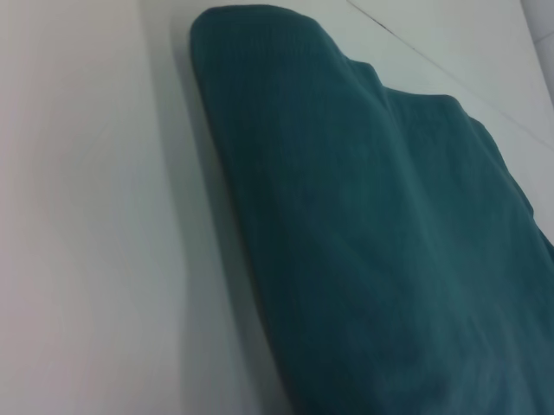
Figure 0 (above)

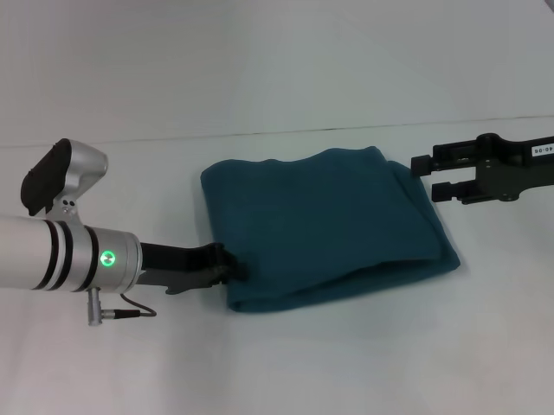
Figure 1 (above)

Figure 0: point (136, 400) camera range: 6.3 in
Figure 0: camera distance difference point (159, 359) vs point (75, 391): 0.9 in
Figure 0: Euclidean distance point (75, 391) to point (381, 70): 11.6 in
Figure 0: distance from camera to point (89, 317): 6.1 in
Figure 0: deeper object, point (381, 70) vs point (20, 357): Point (381, 70)
